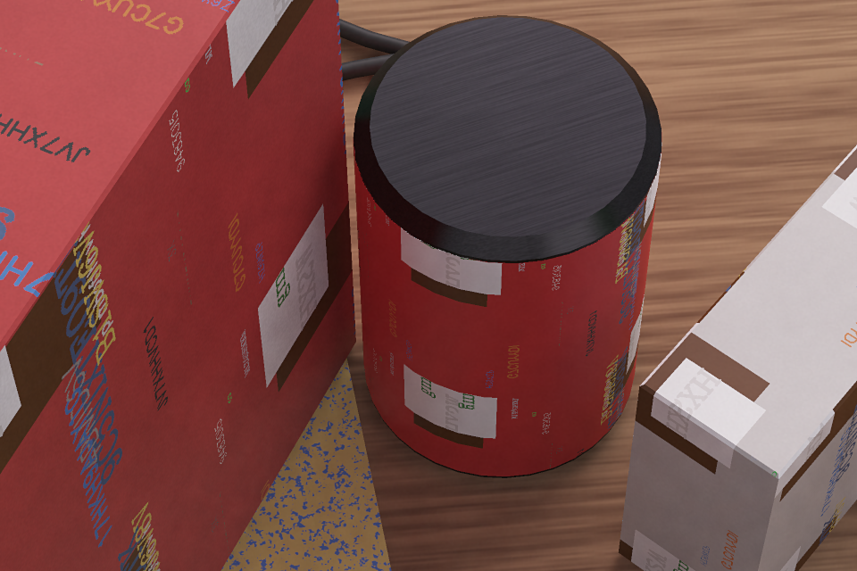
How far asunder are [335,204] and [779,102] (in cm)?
17.4

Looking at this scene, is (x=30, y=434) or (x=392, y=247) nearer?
(x=30, y=434)

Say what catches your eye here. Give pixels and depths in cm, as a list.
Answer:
- can (503, 241): 57.6 cm

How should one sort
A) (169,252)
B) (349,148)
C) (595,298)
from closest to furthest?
(169,252), (595,298), (349,148)

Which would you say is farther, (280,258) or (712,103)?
(712,103)

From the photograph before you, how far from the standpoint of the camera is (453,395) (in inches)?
24.85

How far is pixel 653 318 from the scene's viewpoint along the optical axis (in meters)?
0.694

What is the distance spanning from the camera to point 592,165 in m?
0.587

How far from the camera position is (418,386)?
63.7cm

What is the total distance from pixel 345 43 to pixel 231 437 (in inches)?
6.92

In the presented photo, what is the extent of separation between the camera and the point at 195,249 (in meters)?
0.541

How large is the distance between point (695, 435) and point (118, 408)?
13.8cm

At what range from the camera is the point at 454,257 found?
580 mm

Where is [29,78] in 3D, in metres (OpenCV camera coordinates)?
(-0.080, -0.041, 0.499)

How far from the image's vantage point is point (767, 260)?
1.977 ft

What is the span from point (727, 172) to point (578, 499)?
0.385 ft

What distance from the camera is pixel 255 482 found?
2.129ft

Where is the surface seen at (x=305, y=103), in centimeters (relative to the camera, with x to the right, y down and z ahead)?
(-2.8, -4.2, 57.4)
